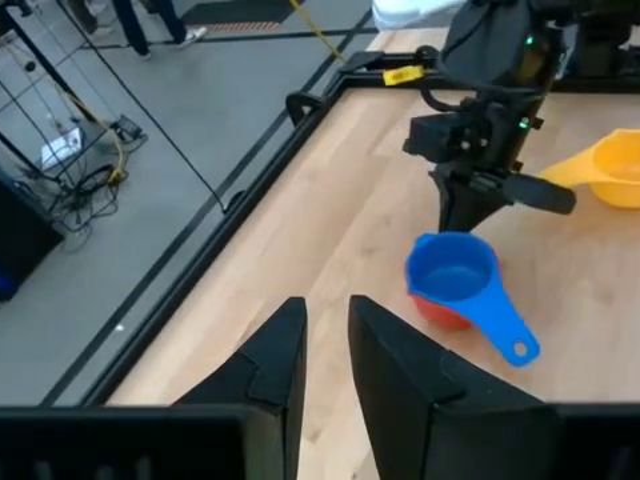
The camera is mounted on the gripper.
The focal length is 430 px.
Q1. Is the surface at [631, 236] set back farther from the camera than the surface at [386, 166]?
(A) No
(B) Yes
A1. (A) No

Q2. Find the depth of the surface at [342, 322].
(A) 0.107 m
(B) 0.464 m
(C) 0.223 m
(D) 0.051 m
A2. (B) 0.464 m

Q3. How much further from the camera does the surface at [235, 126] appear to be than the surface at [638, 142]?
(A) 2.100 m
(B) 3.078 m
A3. (A) 2.100 m

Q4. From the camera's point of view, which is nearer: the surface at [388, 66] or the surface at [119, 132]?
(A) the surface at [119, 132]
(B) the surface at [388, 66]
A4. (B) the surface at [388, 66]

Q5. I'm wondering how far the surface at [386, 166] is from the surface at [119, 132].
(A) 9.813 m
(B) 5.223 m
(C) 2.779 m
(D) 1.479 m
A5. (C) 2.779 m

